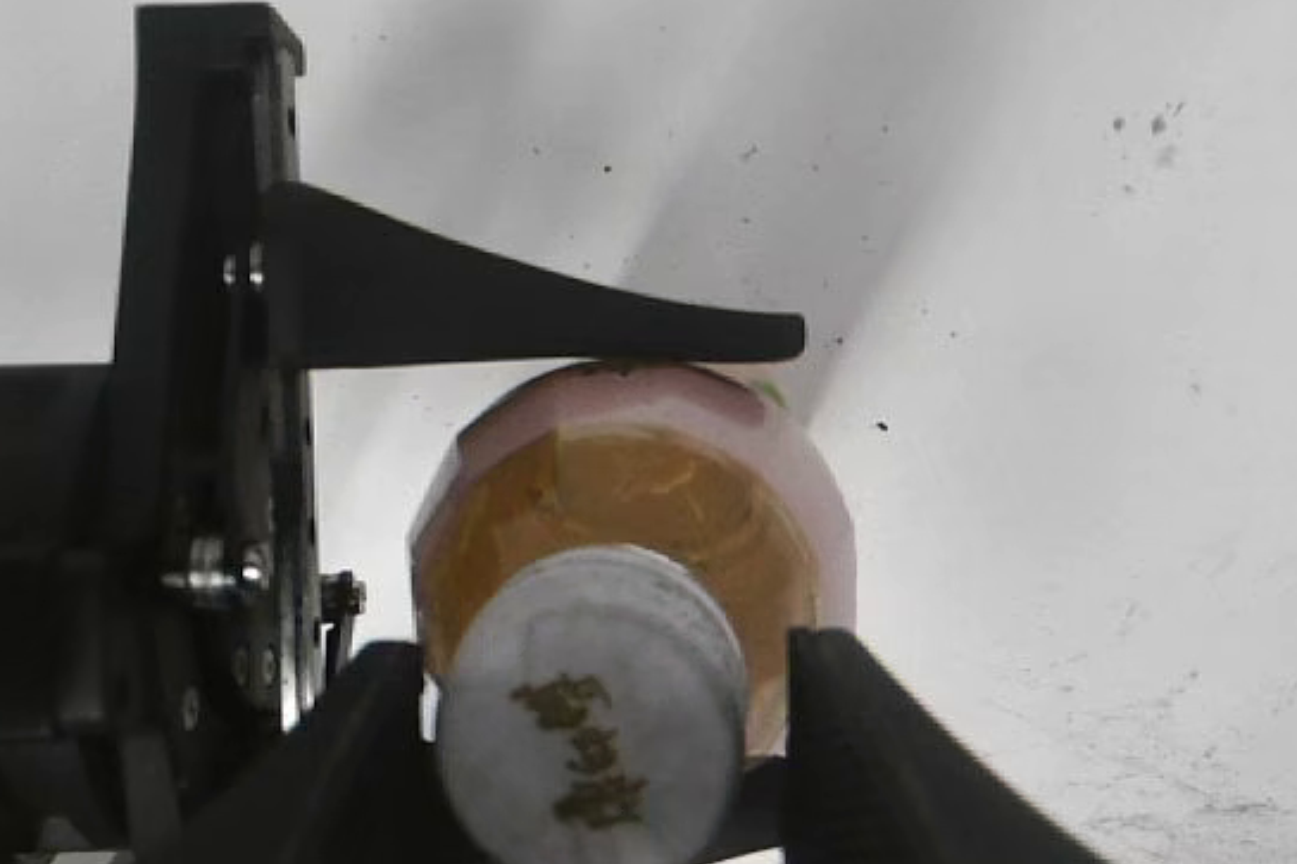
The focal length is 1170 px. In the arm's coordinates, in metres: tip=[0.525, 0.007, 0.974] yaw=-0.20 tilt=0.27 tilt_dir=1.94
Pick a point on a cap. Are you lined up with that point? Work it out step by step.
Cap: pixel (591, 753)
Where the gripper would land: (606, 722)
Error right in the picture ≈ -0.001 m
Error up in the picture ≈ 0.003 m
Picture right, in the arm's axes = (cos(yaw), sin(yaw)) = (cos(-0.20), sin(-0.20)) = (0.980, -0.199)
Picture up, in the arm's axes = (-sin(yaw), cos(yaw)) = (0.199, 0.980)
Move = error right × picture right + error up × picture up = -0.001 × (0.980, -0.199) + 0.003 × (0.199, 0.980) = (0.000, 0.003) m
Target = tip + move = (0.525, 0.007) + (0.000, 0.003) = (0.525, 0.010) m
Length of the move = √(0.000² + 0.003²) = 0.003 m
Lined up (within 0.02 m)? 0.003 < 0.02, so yes
